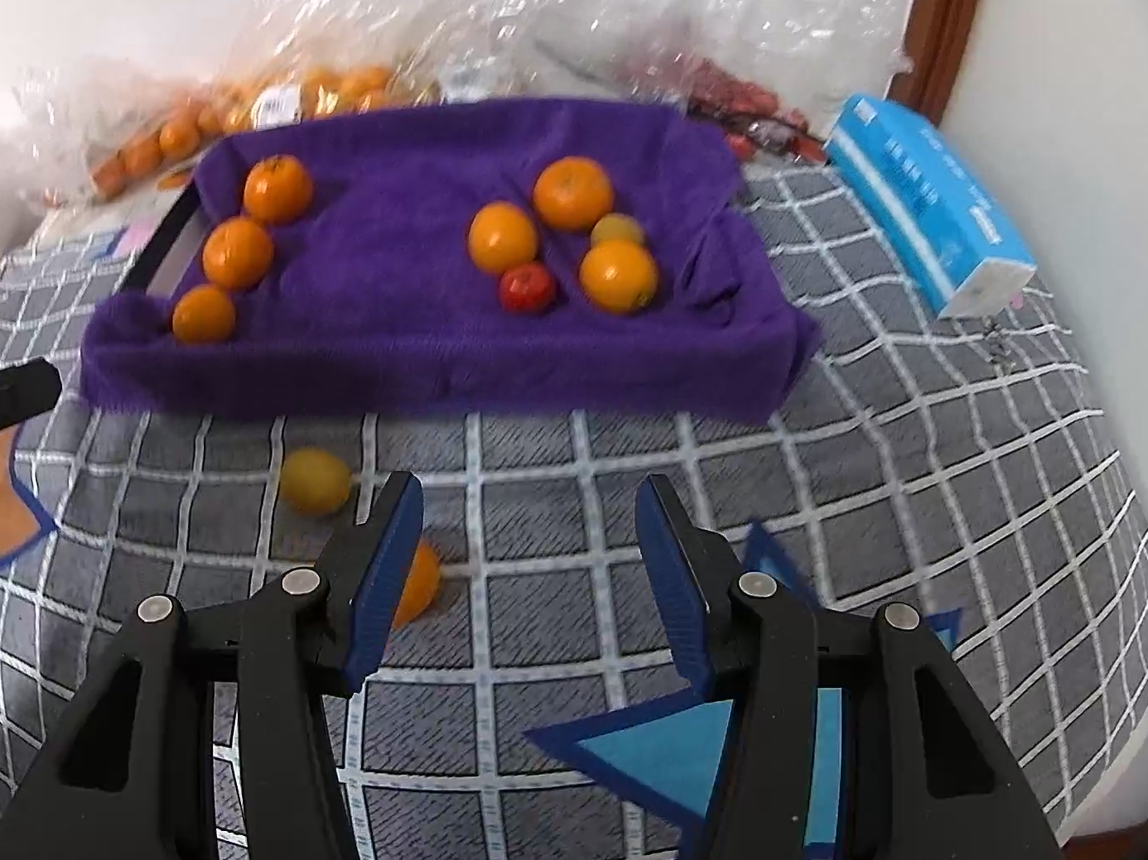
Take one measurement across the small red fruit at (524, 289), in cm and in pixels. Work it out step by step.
Actual size ≈ 2.5 cm
Edges: (500, 296), (555, 282)
Size in pixels = √((555 − 500)² + (296 − 282)²) = 57 px
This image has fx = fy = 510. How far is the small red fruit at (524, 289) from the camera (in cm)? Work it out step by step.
Depth = focal length × actual size / size in pixels = 510 × 2.5 / 57 = 22.4 cm
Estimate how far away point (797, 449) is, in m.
0.187
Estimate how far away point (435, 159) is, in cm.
31.0
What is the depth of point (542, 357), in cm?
18.4
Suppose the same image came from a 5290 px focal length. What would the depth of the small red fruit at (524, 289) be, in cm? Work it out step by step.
Depth = focal length × actual size / size in pixels = 5290 × 2.5 / 57 = 232.0 cm
